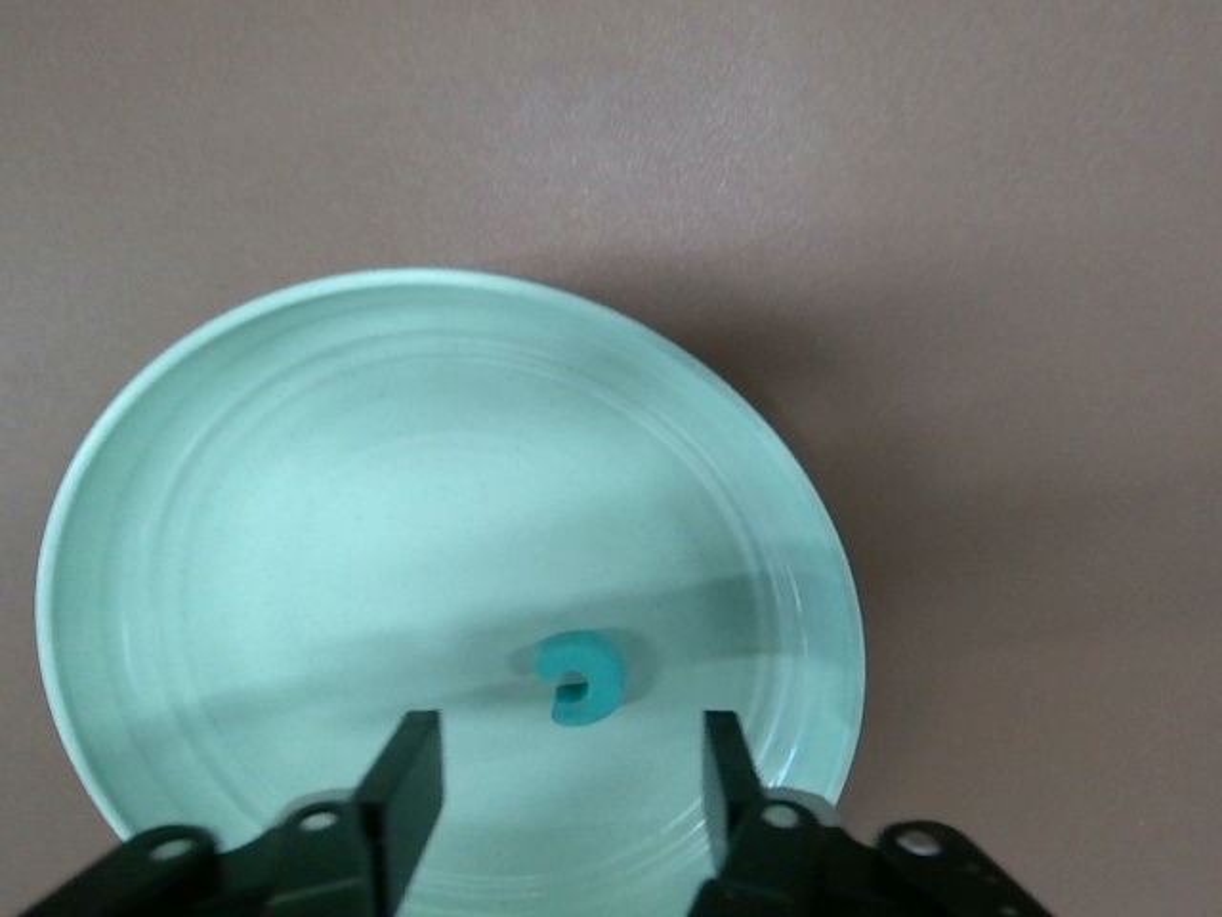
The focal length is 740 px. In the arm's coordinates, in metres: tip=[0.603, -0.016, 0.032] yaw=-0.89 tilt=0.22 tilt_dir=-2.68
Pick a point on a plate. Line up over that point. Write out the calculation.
Plate: pixel (388, 478)
Spot straight below the gripper: (582, 675)
Offset right in the image ≈ -0.047 m
Offset up in the image ≈ 0.052 m
Image right, in the arm's axes = (cos(yaw), sin(yaw)) = (cos(-0.89), sin(-0.89)) = (0.629, -0.777)
Image up, in the arm's axes = (-sin(yaw), cos(yaw)) = (0.777, 0.629)
Move = offset right × image right + offset up × image up = -0.047 × (0.629, -0.777) + 0.052 × (0.777, 0.629) = (0.011, 0.069) m
Goal = tip + move = (0.603, -0.016) + (0.011, 0.069) = (0.614, 0.053) m
Distance to move = √(0.011² + 0.069²) = 0.070 m
Lined up before moving (within 0.02 m)? 0.070 ≥ 0.02, so no
